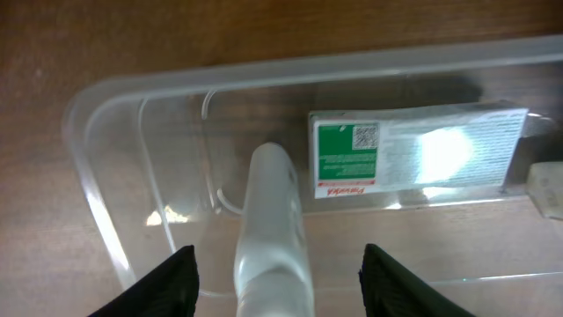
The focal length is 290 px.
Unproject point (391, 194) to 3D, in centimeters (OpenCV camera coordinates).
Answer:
(8.2, 2.6, 21.7)

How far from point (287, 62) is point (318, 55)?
1.9 centimetres

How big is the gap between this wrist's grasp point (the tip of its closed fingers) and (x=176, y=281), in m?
0.033

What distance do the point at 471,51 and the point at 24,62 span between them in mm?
279

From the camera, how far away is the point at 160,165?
8.08 inches

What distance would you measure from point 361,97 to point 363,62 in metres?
0.022

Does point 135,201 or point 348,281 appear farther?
point 348,281

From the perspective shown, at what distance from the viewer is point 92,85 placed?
0.183 metres

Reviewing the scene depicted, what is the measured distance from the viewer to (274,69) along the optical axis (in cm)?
17.9

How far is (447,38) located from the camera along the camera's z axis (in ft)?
0.566

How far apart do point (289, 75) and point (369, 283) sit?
0.133 metres

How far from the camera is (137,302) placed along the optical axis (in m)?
0.061

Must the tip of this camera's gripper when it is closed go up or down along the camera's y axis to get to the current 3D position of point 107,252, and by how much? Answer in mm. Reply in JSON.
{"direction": "down", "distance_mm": 44}

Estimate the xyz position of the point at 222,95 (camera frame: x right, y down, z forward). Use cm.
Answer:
(-3.9, -4.1, 18.6)

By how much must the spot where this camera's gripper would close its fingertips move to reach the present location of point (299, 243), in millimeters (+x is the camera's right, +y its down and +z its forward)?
(8, 1, 24)

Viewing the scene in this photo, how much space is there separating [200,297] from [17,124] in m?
0.194

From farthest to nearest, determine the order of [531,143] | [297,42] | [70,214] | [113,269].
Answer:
[113,269] → [70,214] → [531,143] → [297,42]

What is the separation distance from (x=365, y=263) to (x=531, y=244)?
237 millimetres

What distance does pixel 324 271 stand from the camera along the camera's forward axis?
0.248 metres

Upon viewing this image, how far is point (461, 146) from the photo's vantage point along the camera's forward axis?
0.544ft

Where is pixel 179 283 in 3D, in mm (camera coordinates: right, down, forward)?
(-29, 34, 79)

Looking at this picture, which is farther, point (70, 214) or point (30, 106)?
point (70, 214)

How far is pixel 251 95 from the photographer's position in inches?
7.31

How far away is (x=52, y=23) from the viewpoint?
168 mm

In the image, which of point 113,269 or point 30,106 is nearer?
point 30,106

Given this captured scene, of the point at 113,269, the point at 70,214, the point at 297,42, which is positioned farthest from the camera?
the point at 113,269

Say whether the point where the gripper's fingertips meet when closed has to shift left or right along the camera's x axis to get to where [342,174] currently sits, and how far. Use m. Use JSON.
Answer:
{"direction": "right", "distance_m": 0.037}
